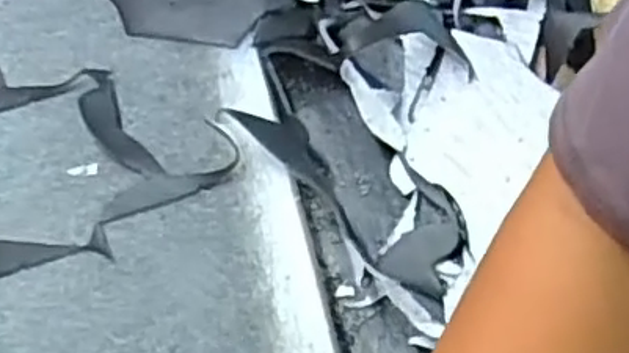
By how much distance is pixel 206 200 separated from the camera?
51.5 centimetres

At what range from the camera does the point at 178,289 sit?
1.614 ft

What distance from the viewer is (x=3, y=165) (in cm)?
55.6

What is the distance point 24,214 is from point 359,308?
20.4 cm

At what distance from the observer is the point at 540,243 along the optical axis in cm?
35.9

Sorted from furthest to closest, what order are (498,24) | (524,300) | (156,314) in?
(498,24) > (156,314) > (524,300)

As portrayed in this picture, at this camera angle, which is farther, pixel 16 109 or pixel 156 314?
pixel 16 109

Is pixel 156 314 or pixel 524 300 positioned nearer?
pixel 524 300

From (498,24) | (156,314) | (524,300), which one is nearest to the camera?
(524,300)

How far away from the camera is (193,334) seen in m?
0.477

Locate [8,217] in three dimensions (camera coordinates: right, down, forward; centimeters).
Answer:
(-17.8, 2.3, 53.7)

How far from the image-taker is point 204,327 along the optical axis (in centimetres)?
47.8

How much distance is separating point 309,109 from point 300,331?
0.163 metres

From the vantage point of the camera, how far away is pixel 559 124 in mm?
356

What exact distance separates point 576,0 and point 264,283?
0.241 metres

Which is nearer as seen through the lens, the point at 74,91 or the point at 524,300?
the point at 524,300

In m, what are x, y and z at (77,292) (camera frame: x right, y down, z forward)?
(-0.129, 0.063, 0.503)

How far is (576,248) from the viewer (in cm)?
34.9

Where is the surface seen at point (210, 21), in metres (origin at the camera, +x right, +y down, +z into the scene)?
(-0.066, -0.099, 0.574)

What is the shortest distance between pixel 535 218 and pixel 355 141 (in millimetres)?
203

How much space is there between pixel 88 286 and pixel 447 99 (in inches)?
9.13

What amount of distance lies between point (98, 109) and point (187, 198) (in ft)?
0.283

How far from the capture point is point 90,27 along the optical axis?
1.959 ft
